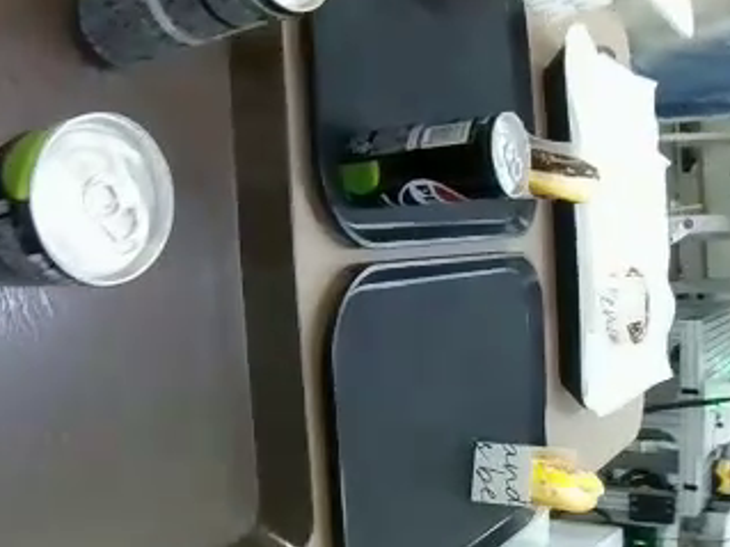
> Which one is more distant from the lens: pixel column 184, row 56 or pixel column 461, row 367?
A) pixel column 461, row 367 B) pixel column 184, row 56
A) pixel column 461, row 367
